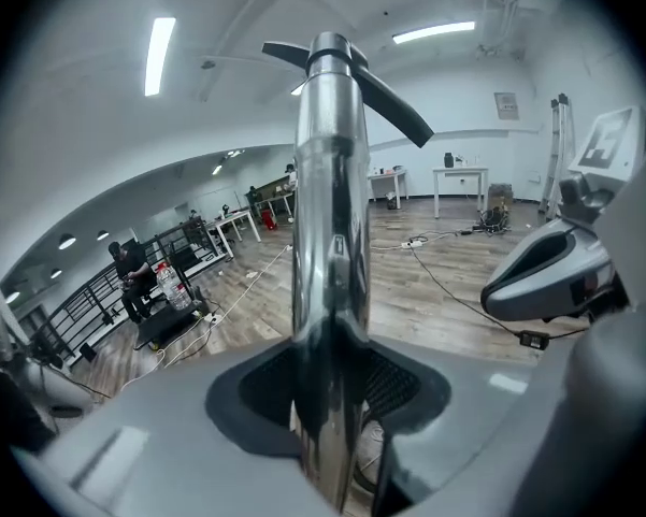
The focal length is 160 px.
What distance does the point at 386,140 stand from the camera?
310.4cm

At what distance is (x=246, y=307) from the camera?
4.853 feet

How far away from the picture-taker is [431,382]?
0.052m

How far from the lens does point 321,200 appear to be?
0.266ft

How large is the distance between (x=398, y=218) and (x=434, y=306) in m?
1.965

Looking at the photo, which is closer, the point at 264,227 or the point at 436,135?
the point at 436,135

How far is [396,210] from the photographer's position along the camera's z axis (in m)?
3.009

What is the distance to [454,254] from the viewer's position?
1329 mm

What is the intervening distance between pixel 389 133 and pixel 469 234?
2.954m

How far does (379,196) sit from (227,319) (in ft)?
14.011

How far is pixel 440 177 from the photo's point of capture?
2.868 metres

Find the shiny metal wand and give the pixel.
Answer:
(331, 247)

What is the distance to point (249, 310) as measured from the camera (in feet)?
4.727

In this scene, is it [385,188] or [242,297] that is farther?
[385,188]

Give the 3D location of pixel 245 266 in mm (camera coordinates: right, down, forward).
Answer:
(-1235, 124, 2453)

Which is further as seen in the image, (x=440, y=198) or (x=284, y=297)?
(x=440, y=198)

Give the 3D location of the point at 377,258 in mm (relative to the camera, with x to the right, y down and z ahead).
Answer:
(581, 1, 1665)

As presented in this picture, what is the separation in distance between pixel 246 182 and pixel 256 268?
466.2cm
